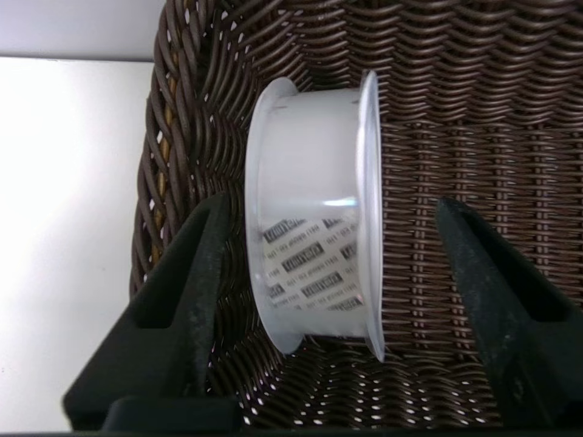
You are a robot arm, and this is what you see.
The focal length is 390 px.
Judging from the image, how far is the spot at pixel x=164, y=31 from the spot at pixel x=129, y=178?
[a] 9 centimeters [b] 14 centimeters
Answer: [b] 14 centimeters
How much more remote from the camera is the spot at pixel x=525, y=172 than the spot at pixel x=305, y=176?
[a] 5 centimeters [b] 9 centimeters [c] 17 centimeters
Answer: [b] 9 centimeters
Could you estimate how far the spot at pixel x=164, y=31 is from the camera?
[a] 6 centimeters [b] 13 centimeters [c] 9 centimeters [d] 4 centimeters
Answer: [b] 13 centimeters
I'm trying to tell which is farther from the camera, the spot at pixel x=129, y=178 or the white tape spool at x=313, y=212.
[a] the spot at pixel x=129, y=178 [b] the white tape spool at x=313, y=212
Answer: [a] the spot at pixel x=129, y=178
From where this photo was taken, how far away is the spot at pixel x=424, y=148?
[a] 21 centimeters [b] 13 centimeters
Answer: [a] 21 centimeters
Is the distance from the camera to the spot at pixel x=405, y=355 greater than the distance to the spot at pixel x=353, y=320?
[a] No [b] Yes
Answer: [b] Yes
